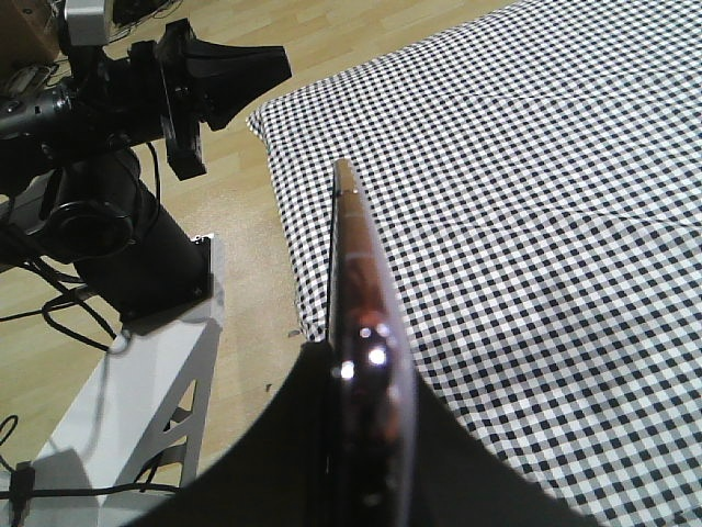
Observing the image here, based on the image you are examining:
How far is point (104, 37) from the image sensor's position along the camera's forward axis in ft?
1.21

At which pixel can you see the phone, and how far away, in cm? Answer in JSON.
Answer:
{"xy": [352, 275], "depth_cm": 10.7}

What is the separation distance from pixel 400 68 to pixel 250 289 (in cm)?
77.7

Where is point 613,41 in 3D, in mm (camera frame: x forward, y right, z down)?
(1048, 494, -400)

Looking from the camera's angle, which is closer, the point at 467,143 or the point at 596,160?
the point at 596,160

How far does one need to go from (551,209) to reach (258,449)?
2.716 ft

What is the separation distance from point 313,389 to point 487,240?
75.9cm

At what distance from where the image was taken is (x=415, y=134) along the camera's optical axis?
1.03 m

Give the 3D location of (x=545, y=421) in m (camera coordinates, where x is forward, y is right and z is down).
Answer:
(0.637, 0.221, 0.199)

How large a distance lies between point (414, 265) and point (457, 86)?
1.494 feet

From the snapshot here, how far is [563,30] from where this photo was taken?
1115 millimetres

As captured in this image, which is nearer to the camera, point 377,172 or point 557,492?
point 557,492

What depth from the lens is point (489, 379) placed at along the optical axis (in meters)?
0.69

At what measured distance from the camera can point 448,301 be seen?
772mm

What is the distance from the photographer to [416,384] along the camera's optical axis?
0.09 metres

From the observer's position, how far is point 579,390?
0.65 metres

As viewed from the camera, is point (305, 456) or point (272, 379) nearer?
point (305, 456)

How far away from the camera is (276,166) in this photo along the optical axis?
109.7 centimetres
